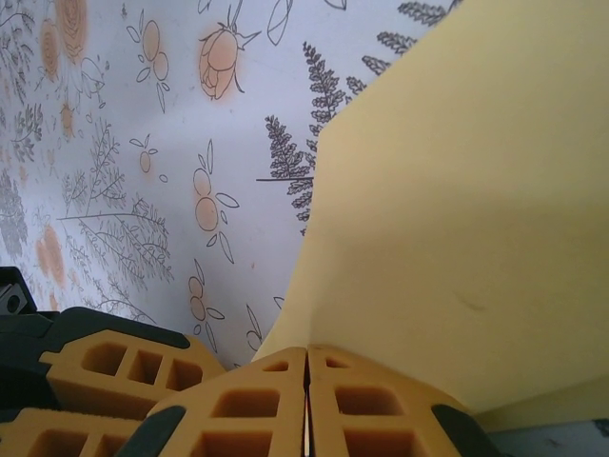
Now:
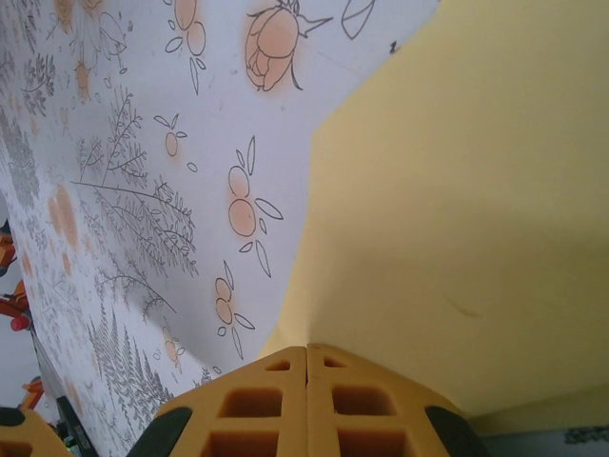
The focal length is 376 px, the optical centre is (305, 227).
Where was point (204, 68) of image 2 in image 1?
[168, 89]
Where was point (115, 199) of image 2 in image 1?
[98, 225]
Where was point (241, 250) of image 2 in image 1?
[208, 245]
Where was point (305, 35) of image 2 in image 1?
[243, 48]
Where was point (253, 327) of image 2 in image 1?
[223, 317]
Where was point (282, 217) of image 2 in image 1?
[238, 205]
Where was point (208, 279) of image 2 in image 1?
[183, 280]
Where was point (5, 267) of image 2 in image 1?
out of view
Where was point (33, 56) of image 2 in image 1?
[23, 108]
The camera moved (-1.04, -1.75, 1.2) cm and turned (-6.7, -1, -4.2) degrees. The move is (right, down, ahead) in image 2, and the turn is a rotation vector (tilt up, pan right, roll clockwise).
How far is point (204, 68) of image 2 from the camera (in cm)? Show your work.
Match in image 1: (168, 89)
Lens distortion: small
Corrected for the turn = (168, 89) rotated by (6.7, 1, 4.2) degrees = (181, 28)
Disparity in y = 28 - 68 = -40 px
Pixels from centre = 28 - 227 = -199 px
Depth = (focal length * move down - pixels from centre * move ahead) / disparity = (376 * (-1.75) - (-199) * 1.2) / (-40) = (-658 - (-238.8)) / (-40) = -419.2 / (-40) = 10.5 cm
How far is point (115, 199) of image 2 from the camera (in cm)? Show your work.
Match in image 1: (98, 225)
Lens distortion: small
Corrected for the turn = (98, 225) rotated by (6.7, 1, 4.2) degrees = (107, 166)
Disparity in y = 166 - 199 = -33 px
Pixels from centre = 166 - 227 = -61 px
Depth = (focal length * move down - pixels from centre * move ahead) / disparity = (376 * (-1.75) - (-61) * 1.2) / (-33) = (-658 - (-73.2)) / (-33) = -584.8 / (-33) = 17.7 cm
